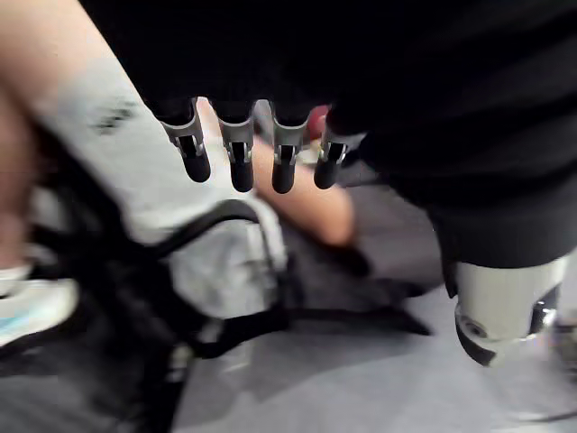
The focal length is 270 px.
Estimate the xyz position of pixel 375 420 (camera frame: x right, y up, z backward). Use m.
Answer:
(0.154, -0.369, -0.511)

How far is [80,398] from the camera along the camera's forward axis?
0.53 m

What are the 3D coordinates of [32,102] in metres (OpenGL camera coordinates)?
(-0.271, 0.128, -0.278)

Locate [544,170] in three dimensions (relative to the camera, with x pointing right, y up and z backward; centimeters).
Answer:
(9.8, 2.1, -10.5)

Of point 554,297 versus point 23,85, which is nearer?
point 554,297

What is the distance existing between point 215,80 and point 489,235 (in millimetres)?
154

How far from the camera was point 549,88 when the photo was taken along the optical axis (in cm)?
7.5

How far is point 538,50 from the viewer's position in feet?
0.22

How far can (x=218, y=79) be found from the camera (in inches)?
2.55

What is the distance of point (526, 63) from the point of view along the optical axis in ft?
0.23

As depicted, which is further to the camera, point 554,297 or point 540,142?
point 554,297

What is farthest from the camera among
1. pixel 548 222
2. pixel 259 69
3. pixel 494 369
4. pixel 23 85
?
pixel 494 369

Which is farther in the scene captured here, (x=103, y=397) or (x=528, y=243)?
(x=103, y=397)

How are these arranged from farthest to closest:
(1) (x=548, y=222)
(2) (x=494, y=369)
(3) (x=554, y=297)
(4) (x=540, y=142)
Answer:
1. (2) (x=494, y=369)
2. (3) (x=554, y=297)
3. (1) (x=548, y=222)
4. (4) (x=540, y=142)

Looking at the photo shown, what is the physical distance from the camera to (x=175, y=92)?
0.227ft

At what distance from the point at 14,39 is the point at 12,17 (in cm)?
1.9

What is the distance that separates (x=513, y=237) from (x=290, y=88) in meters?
0.14

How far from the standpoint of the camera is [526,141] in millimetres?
91

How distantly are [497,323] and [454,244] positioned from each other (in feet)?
0.28

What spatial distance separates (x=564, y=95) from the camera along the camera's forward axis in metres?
0.08

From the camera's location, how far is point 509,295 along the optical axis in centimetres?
18.0

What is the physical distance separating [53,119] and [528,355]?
787mm

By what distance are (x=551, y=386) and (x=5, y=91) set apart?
2.741 feet
